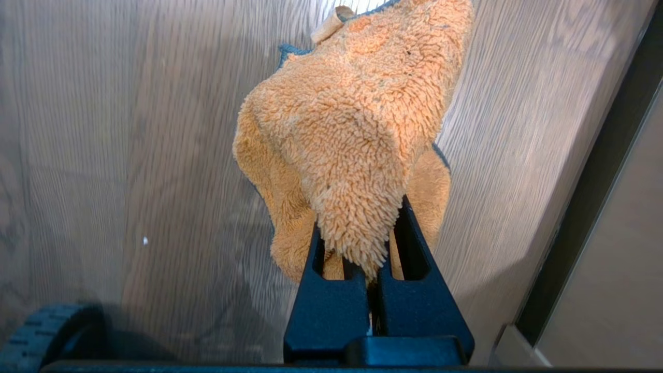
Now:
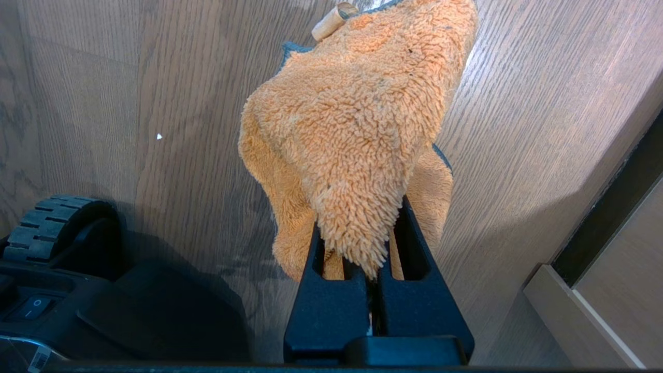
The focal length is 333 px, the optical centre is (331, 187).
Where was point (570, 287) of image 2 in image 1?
[532, 346]
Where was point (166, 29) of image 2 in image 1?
[152, 151]
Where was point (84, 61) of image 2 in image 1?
[77, 182]
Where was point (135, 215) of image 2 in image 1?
[122, 315]
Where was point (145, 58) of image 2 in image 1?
[133, 175]
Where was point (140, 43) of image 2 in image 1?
[128, 163]
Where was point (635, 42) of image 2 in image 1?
[543, 134]
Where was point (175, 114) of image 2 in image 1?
[160, 221]
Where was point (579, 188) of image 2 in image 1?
[525, 254]
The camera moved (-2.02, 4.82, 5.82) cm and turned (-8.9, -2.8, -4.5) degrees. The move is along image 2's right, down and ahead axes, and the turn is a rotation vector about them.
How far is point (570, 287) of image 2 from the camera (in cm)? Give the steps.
Same point in image 1: (532, 346)
Lens distortion: small
Without the rotation = (532, 346) rotated by (8.9, 2.8, 4.5) degrees = (530, 305)
Disparity in x = 530 - 570 = -40 px
Pixels from centre = 530 - 331 = 199 px
Depth = (focal length * move right - pixels from centre * move ahead) / disparity = (333 * (-2.02) - 199 * 5.82) / (-40) = (-672.66 - 1158.18) / (-40) = -1830.84 / (-40) = 45.8 cm
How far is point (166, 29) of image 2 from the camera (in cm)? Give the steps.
Same point in image 1: (152, 151)
Lens distortion: small
Without the rotation = (152, 151) rotated by (8.9, 2.8, 4.5) degrees = (172, 85)
Disparity in y = 85 - 29 = 56 px
Pixels from centre = 85 - 187 = -102 px
Depth = (focal length * move down - pixels from centre * move ahead) / disparity = (333 * 4.82 - (-102) * 5.82) / 56 = (1605.06 - (-593.64)) / 56 = 2198.7 / 56 = 39.3 cm
